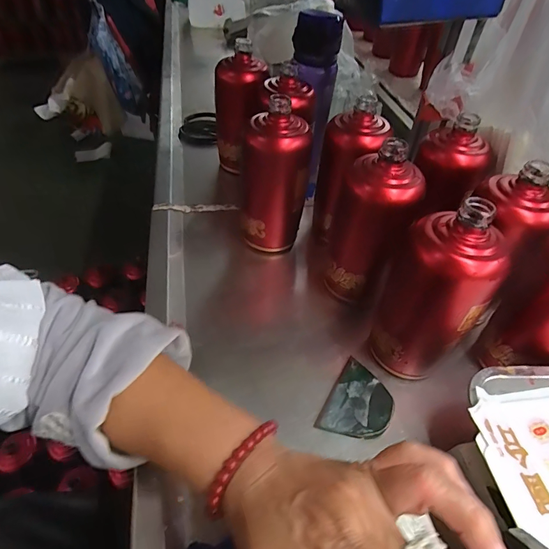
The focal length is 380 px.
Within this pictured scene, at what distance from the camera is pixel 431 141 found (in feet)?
1.459

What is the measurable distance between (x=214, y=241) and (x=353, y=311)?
231 millimetres

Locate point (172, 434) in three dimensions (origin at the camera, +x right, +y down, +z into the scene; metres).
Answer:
(-0.065, 0.101, 0.242)

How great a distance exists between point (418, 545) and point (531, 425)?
21.5cm

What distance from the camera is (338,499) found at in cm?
18.3

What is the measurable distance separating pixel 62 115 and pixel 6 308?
126.0cm

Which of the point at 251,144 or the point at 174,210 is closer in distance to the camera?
the point at 251,144

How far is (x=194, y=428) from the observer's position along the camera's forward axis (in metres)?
0.242

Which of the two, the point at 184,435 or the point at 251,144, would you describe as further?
the point at 251,144

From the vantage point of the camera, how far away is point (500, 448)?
27.7 cm

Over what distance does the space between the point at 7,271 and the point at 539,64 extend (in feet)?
1.657

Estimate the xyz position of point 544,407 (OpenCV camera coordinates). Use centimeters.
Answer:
(23.1, 11.4, 32.7)

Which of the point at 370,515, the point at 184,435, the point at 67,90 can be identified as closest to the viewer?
the point at 370,515

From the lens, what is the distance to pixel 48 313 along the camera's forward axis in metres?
0.277

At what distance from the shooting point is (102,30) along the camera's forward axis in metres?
1.179

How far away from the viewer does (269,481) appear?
21.2cm

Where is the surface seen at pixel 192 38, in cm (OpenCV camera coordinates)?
(-25.8, -74.1, 119.9)

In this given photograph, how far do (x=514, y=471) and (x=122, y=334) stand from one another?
29.6 cm

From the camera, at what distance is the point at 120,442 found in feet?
0.865

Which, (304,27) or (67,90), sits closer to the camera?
(304,27)

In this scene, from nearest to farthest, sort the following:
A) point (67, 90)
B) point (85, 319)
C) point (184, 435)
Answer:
1. point (184, 435)
2. point (85, 319)
3. point (67, 90)

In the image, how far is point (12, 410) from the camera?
258 mm

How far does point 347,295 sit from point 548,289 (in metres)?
0.195
